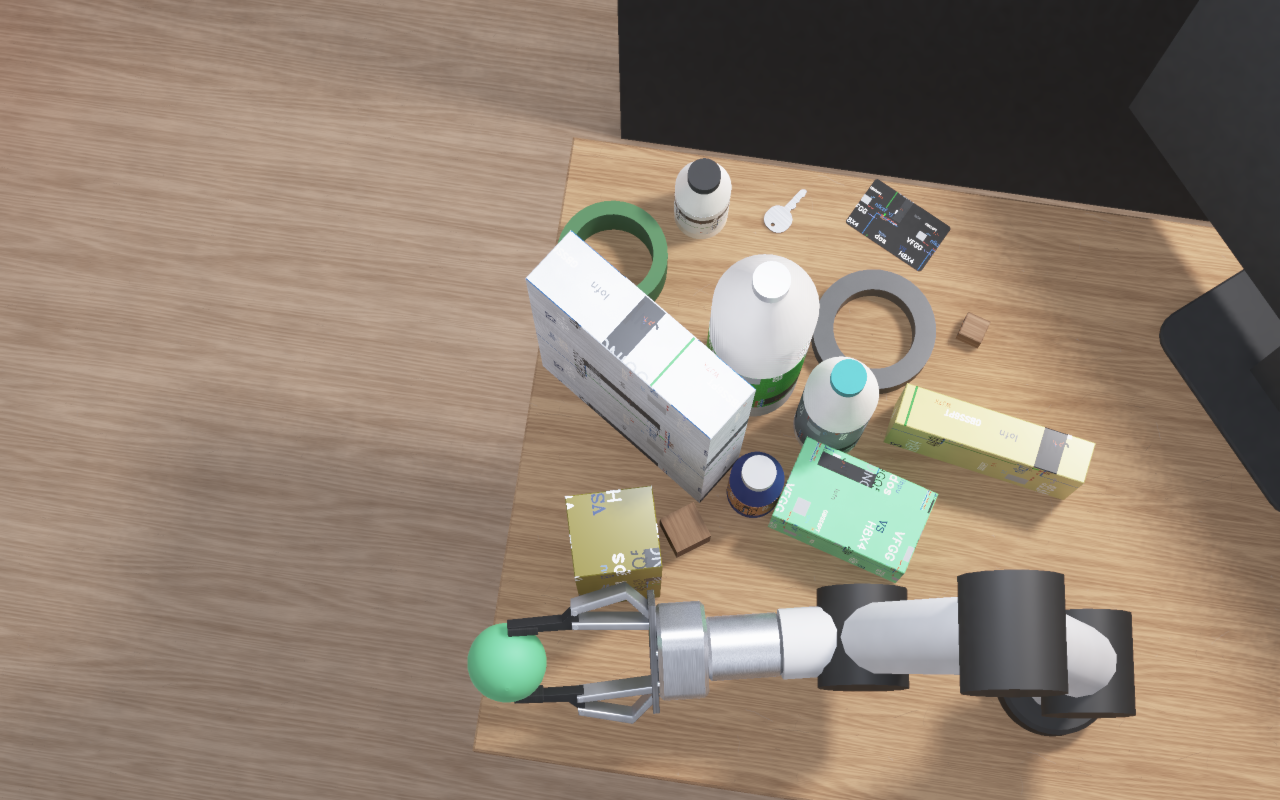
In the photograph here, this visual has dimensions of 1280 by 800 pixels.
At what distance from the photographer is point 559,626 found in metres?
1.691

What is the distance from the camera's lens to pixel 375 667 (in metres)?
2.733

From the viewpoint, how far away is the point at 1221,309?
190.3cm

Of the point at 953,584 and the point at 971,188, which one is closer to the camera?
the point at 953,584

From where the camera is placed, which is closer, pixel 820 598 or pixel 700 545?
pixel 820 598

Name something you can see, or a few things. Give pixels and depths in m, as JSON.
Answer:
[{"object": "ball", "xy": [506, 664], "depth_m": 1.684}, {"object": "bottle", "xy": [836, 403], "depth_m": 1.721}]

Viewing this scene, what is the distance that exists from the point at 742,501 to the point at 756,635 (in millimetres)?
151

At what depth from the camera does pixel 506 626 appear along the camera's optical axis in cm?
170.7

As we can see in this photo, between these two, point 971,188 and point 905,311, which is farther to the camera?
point 971,188

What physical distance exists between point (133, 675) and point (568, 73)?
1032 mm

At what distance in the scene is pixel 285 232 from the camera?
286.4 centimetres

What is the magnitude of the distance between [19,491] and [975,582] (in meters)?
1.724

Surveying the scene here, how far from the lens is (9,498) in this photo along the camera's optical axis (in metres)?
2.783

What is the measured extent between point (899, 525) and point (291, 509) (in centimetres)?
120.6

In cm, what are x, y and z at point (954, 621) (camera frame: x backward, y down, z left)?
(-149.1, 16.2, -23.0)

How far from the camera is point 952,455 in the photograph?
72.71 inches

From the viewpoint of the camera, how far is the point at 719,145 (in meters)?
2.861

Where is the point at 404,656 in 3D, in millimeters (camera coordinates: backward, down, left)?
(-2736, 344, 316)
